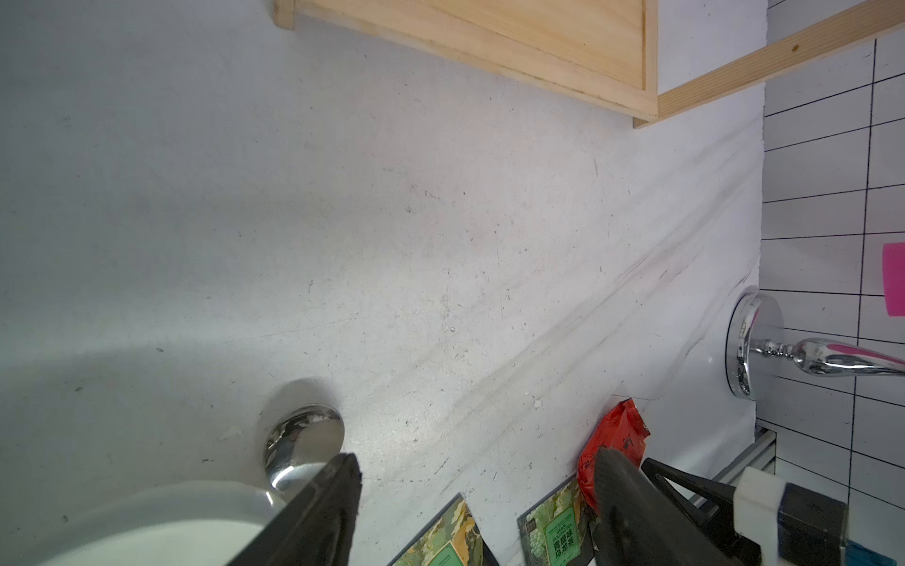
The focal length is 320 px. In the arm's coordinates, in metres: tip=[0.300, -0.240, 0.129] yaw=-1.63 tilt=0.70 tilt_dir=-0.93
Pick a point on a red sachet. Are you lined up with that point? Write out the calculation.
Red sachet: at (620, 433)
Going straight down, the gripper lands at: (368, 368)
Offset right in the image ≈ 0.218 m
Offset up in the image ≈ -0.085 m
Image right, in the arm's axes = (cos(yaw), sin(yaw)) = (cos(-1.63), sin(-1.63)) = (-0.059, -0.998)
Image up, in the arm's axes = (-sin(yaw), cos(yaw)) = (0.998, -0.059)
Move = offset right × image right + offset up × image up = 0.218 × (-0.059, -0.998) + (-0.085) × (0.998, -0.059) = (-0.098, -0.213) m
Target = tip + move = (0.300, -0.240) + (-0.098, -0.213) = (0.202, -0.453) m
Distance to move = √((-0.098)² + (-0.213)²) = 0.234 m
Lined up (within 0.02 m)? 0.234 ≥ 0.02, so no
